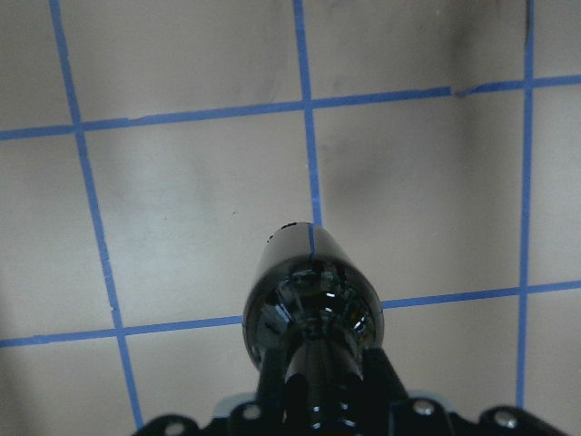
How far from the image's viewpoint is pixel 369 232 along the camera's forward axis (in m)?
0.479

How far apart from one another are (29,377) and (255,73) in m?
0.451

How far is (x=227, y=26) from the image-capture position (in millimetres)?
425

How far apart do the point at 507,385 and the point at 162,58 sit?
56.3cm

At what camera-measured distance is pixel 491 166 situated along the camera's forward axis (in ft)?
1.531

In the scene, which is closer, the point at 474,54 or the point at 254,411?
the point at 254,411

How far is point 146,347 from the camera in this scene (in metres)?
0.503

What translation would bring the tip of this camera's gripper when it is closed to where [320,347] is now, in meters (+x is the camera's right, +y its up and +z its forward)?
(-0.001, 0.008, 0.005)

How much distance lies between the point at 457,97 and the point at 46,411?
0.612 metres

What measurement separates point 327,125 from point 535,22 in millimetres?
239

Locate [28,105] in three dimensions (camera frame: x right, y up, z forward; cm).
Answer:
(-27.9, 11.4, 43.6)

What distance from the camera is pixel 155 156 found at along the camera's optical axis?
0.452 m

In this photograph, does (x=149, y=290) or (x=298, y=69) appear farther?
(x=149, y=290)

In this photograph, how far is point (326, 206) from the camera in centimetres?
47.1

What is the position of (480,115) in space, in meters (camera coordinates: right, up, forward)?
(0.200, 0.108, 0.453)

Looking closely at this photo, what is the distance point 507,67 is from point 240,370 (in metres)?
0.458

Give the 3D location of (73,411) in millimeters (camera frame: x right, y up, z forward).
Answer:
(-277, -244, 519)

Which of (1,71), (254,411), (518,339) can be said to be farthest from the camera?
(518,339)

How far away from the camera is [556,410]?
0.542 meters

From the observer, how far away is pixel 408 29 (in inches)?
16.96

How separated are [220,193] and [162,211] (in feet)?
0.220

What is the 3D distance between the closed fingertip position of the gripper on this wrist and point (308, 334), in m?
0.022

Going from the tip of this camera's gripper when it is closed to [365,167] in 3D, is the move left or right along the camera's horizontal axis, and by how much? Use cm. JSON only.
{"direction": "right", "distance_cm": 6.6}

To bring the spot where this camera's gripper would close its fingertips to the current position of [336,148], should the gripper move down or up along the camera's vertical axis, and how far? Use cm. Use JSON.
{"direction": "up", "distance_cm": 13.3}

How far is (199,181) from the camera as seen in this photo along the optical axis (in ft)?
1.508

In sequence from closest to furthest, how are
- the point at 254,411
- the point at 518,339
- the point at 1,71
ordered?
the point at 254,411 < the point at 1,71 < the point at 518,339
